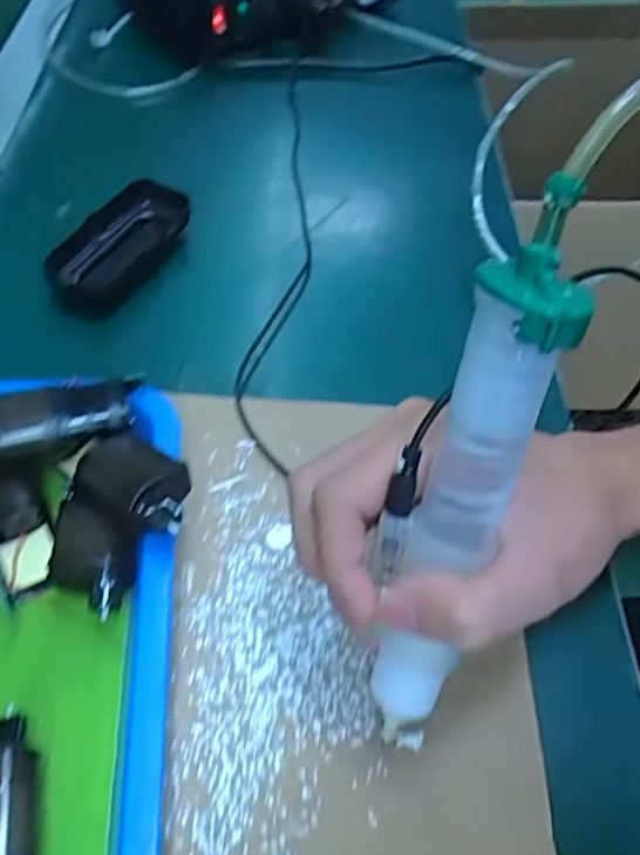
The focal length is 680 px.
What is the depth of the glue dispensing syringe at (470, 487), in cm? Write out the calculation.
Endpoints: (571, 173), (405, 729)
True size ≈ 18.2 cm
Size in pixels = √((571 − 405)² + (729 − 173)²) = 580 px
Depth = focal length × true size ÷ size in pixels = 680 × 18.2 ÷ 580 = 21.3 cm
